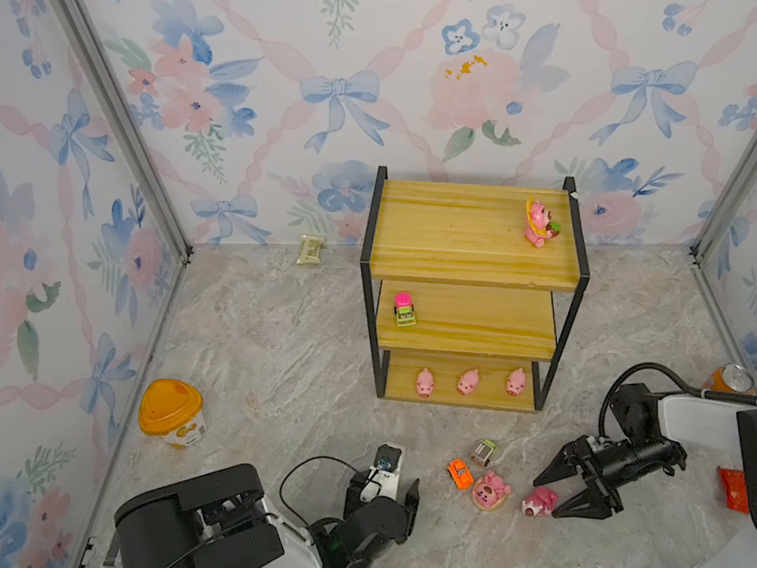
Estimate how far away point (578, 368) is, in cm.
103.5
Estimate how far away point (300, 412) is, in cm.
97.4
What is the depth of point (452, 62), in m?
0.940
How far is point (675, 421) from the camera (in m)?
0.680
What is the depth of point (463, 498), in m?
0.880
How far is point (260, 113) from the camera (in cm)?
100.7
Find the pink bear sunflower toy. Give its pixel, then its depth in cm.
(540, 227), 72.4 cm
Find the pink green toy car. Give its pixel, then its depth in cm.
(405, 309), 86.0 cm
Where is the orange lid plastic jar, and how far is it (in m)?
(171, 410), 0.851 m
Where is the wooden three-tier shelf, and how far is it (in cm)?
(472, 288), 72.0 cm
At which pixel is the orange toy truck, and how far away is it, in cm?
(463, 478), 88.1 cm
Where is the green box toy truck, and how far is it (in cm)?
(486, 448), 89.9 cm
